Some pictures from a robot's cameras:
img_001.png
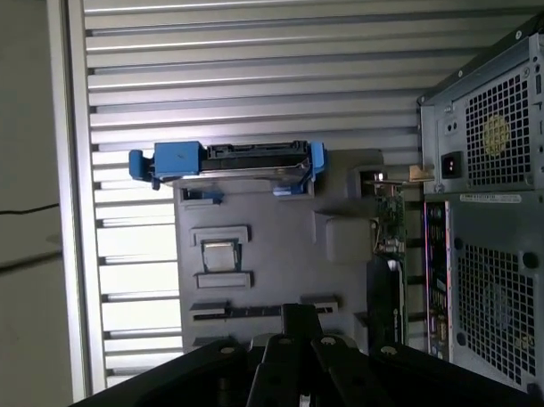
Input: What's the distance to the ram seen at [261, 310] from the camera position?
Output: 35.6 cm
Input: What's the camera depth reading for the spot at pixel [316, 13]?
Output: 36.7 cm
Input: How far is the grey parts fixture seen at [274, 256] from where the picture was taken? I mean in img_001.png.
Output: 36.1 cm
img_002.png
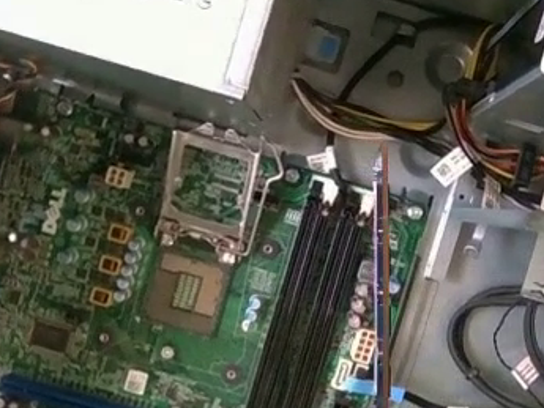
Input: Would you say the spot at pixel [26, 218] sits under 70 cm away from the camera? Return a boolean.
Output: True
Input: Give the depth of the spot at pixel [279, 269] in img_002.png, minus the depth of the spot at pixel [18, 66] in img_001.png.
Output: -84.1 cm
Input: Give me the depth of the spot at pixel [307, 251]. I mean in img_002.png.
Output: 34.7 cm
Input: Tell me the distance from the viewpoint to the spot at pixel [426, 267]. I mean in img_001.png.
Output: 35.6 cm
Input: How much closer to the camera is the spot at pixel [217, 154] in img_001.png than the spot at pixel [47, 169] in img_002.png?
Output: 15.0 cm
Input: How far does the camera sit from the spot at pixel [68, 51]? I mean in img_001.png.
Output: 36.9 cm
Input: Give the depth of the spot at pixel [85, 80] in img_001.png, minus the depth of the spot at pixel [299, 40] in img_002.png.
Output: 4.8 cm
